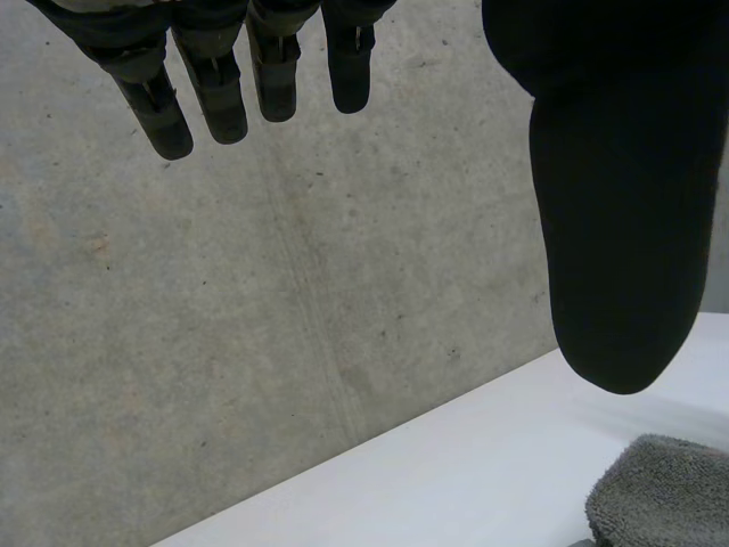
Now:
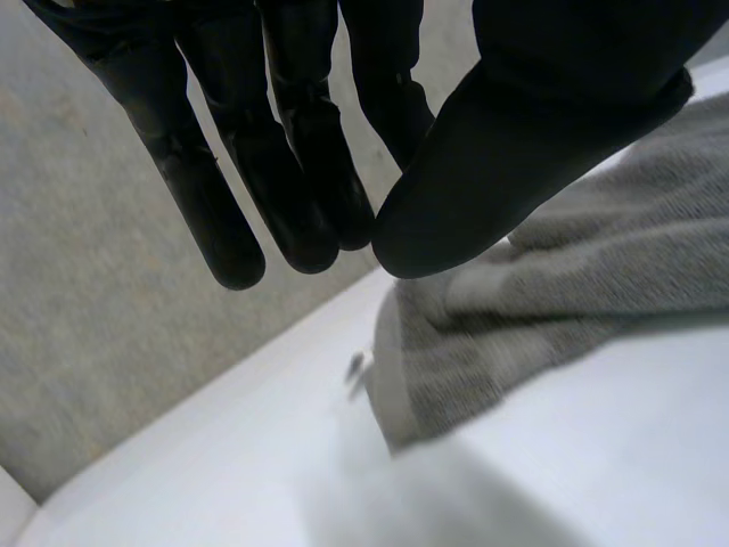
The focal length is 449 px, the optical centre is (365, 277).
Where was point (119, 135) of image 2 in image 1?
[140, 275]
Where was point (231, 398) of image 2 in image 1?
out of view
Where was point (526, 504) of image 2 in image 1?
out of view
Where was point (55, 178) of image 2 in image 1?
[64, 307]
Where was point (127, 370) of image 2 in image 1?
[71, 517]
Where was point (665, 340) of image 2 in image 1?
out of view
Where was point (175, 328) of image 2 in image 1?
[138, 477]
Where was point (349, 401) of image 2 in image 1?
out of view
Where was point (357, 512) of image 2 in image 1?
out of view
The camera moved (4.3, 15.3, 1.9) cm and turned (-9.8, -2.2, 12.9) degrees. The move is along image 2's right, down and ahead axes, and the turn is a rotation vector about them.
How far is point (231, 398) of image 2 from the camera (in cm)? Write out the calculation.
In image 1: out of view, so can't triangulate
Depth by eye ≈ 54.1 cm
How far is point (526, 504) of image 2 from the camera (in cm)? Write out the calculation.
In image 1: out of view, so can't triangulate
Depth by eye ≈ 18.7 cm
